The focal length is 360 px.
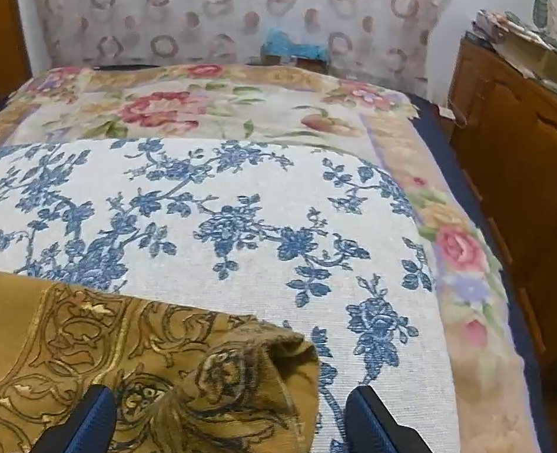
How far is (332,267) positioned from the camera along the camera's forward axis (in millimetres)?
167

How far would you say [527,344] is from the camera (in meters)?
0.483

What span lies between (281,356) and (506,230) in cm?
147.7

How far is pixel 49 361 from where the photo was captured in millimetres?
112

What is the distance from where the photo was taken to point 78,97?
1.054 m

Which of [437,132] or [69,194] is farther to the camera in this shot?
[437,132]

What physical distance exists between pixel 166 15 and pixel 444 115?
1533 millimetres

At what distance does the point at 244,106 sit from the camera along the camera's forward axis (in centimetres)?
98.4

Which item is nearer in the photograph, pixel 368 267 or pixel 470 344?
pixel 368 267

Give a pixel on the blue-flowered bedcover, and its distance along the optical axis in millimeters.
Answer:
[181,222], 182 millimeters

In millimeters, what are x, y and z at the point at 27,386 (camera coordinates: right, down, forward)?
(-93, 56, 102)

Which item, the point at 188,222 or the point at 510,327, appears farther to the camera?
the point at 510,327

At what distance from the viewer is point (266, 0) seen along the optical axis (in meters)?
1.609

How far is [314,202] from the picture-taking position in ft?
0.670

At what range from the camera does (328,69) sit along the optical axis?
1.664m

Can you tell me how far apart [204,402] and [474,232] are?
27.98 inches

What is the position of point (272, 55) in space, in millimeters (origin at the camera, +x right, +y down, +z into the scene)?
(-6, -848, 1658)

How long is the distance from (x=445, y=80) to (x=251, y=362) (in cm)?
211.5
